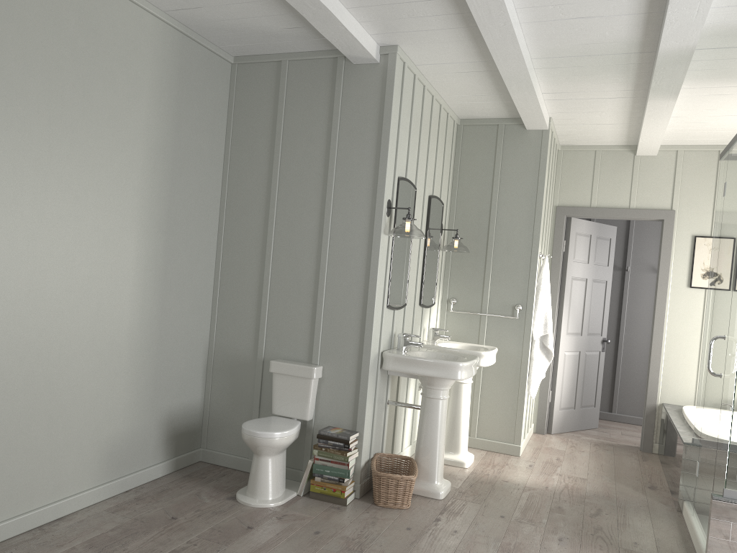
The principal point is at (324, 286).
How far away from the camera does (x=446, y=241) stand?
5476mm

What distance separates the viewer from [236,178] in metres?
4.32

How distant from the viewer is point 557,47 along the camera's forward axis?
3675 millimetres

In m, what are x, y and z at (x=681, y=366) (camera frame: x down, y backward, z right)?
(0.71, -5.67, 3.19)

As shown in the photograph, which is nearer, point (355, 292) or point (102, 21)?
point (102, 21)

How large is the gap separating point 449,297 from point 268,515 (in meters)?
2.67

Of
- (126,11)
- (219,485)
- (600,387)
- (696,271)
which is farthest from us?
(600,387)

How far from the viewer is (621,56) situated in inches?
147

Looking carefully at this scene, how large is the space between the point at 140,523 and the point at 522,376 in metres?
3.27

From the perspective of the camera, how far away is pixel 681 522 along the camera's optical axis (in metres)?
4.00

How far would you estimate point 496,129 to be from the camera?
535 centimetres

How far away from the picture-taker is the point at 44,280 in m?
3.06

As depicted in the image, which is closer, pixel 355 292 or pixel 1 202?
pixel 1 202

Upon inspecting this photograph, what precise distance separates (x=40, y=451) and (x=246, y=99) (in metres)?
2.54

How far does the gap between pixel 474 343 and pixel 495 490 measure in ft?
4.65

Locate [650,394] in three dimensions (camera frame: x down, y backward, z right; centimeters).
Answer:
(97, -574, 295)

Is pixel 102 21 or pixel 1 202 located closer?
pixel 1 202

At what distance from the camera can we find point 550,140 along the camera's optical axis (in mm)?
5367

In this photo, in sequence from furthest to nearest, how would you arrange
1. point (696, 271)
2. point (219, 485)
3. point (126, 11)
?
point (696, 271), point (219, 485), point (126, 11)

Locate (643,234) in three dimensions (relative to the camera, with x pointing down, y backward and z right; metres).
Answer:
(-0.57, -6.98, 3.50)

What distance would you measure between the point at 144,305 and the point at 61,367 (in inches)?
26.2

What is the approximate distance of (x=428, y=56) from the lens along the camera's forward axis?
4007 mm

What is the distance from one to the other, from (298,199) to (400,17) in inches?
49.8
